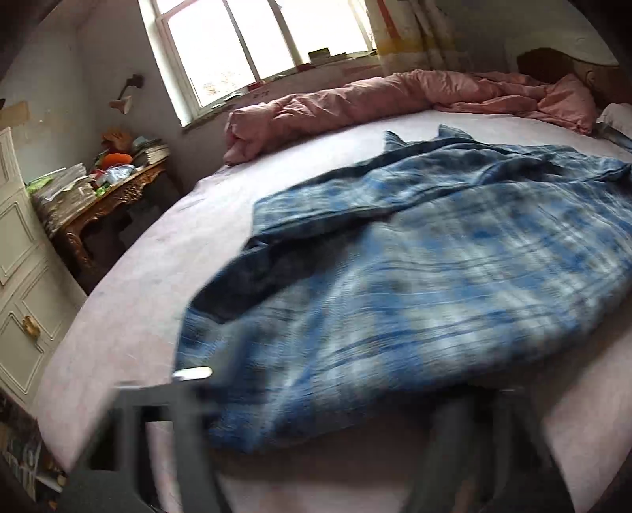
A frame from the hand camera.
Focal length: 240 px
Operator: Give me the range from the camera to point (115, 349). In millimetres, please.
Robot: Roughly 188 millimetres.
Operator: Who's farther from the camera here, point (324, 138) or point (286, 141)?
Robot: Point (286, 141).
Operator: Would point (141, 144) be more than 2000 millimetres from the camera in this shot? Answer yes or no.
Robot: No.
